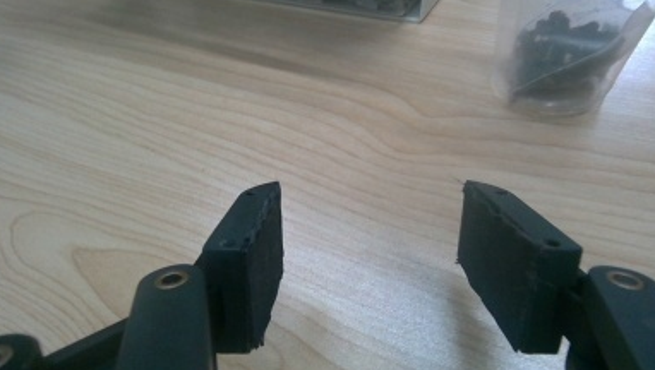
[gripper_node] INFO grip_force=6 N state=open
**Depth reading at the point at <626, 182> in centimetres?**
~13.1 cm

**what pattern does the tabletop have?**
Light wood grain

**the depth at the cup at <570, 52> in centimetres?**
~13.5 cm

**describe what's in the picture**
Two black gripper fingers are open over a light wood-grain table, with a clear cup of small dark parts at the top right and part of a container at the top edge.

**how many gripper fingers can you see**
Two

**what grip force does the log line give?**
The log gives a grip force of 6 N.

